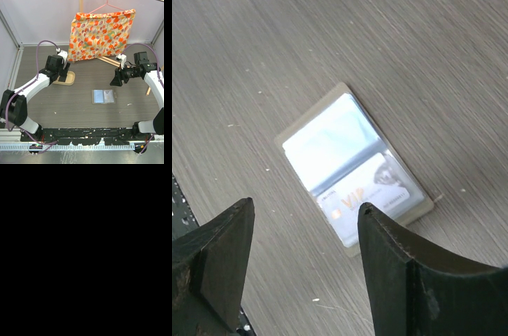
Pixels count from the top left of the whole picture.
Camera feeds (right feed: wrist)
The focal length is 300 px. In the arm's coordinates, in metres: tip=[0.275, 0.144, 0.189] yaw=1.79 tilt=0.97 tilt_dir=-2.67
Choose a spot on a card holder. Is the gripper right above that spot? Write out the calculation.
Card holder: pixel (354, 168)
Going straight down, the gripper lands at: (367, 197)
Error right in the image: about -0.011 m
Error up in the image: about 0.029 m
Image right, in the arm's axes = (cos(yaw), sin(yaw)) = (cos(1.79), sin(1.79)) = (-0.217, 0.976)
Image up, in the arm's axes = (-sin(yaw), cos(yaw)) = (-0.976, -0.217)
Move = error right * image right + error up * image up = -0.011 * (-0.217, 0.976) + 0.029 * (-0.976, -0.217) = (-0.026, -0.017) m
Target = tip + move = (0.275, 0.144) + (-0.026, -0.017) = (0.249, 0.127) m
Distance to move = sqrt((-0.026)^2 + (-0.017)^2) = 0.031 m
Lined up (within 0.02 m)? 0.031 >= 0.02, so no
